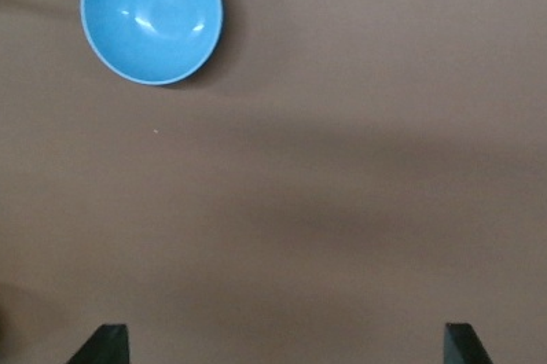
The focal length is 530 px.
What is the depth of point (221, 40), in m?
0.54
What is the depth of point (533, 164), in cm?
52.7
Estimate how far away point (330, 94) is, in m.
0.54
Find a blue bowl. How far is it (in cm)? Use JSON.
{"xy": [150, 4], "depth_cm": 52.3}
